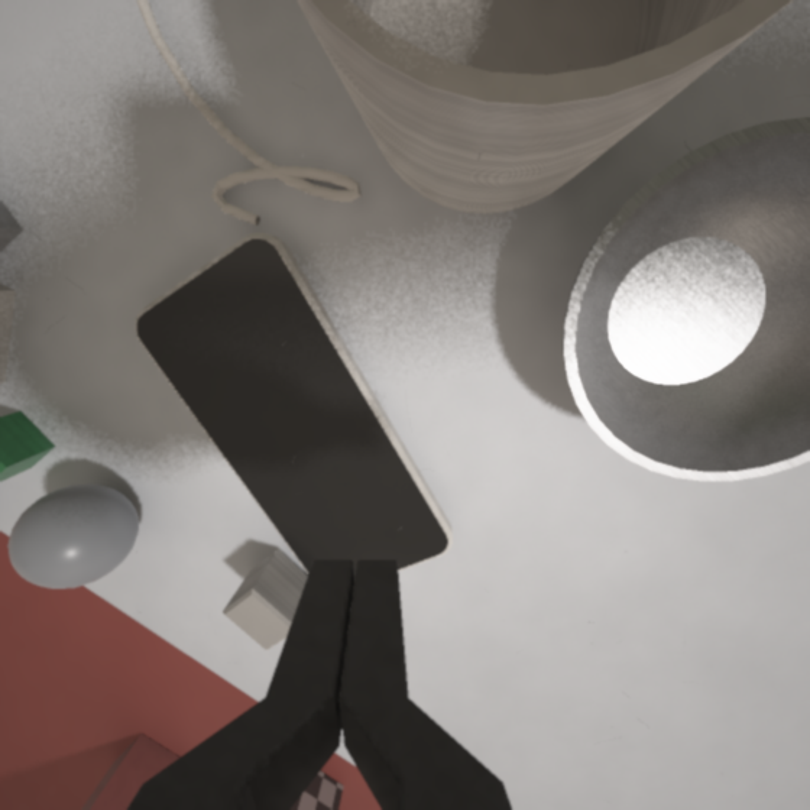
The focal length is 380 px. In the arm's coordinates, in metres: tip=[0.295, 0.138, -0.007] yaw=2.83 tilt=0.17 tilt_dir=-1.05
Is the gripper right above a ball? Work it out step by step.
Ball: at (73, 535)
Going straight down, the gripper lands at: (394, 459)
Offset right in the picture ≈ -0.123 m
Offset up in the picture ≈ -0.029 m
Picture right, in the arm's axes = (cos(yaw), sin(yaw)) = (cos(2.83), sin(2.83)) = (-0.952, 0.307)
Picture up, in the arm's axes = (-sin(yaw), cos(yaw)) = (-0.307, -0.952)
Move = offset right × picture right + offset up × picture up = -0.123 × (-0.952, 0.307) + (-0.029) × (-0.307, -0.952) = (0.126, -0.010) m
Target = tip + move = (0.295, 0.138) + (0.126, -0.010) = (0.421, 0.128) m
Distance to move = √(0.126² + (-0.010)²) = 0.126 m
Lined up (within 0.02 m)? 0.126 ≥ 0.02, so no
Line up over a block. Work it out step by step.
Block: at (268, 599)
Going straight down, the gripper lands at: (394, 459)
Offset right in the picture ≈ -0.051 m
Offset up in the picture ≈ -0.061 m
Picture right, in the arm's axes = (cos(yaw), sin(yaw)) = (cos(2.83), sin(2.83)) = (-0.952, 0.307)
Picture up, in the arm's axes = (-sin(yaw), cos(yaw)) = (-0.307, -0.952)
Move = offset right × picture right + offset up × picture up = -0.051 × (-0.952, 0.307) + (-0.061) × (-0.307, -0.952) = (0.067, 0.042) m
Target = tip + move = (0.295, 0.138) + (0.067, 0.042) = (0.362, 0.180) m
Distance to move = √(0.067² + 0.042²) = 0.079 m
Already lined up (within 0.02 m)? 0.079 ≥ 0.02, so no
